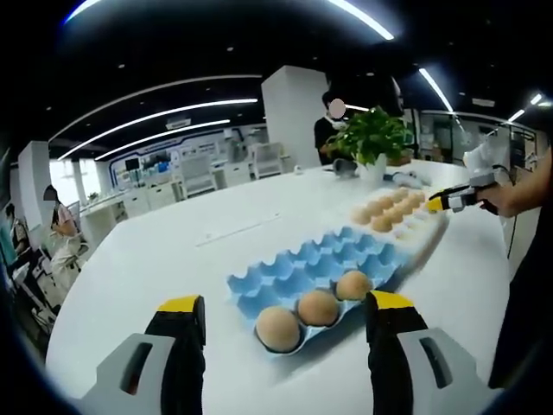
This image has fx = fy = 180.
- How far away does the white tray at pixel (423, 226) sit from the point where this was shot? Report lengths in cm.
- The white tray at pixel (423, 226) sits about 27.5 centimetres away.
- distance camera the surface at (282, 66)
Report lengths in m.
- I'd say 2.702 metres.
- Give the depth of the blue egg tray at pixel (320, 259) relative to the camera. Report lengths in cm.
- 25.2 centimetres from the camera.
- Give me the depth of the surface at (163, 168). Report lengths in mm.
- Around 2799 millimetres.
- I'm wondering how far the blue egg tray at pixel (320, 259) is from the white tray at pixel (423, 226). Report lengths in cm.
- They're about 22.4 centimetres apart.
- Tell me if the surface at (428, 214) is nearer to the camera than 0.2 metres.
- No
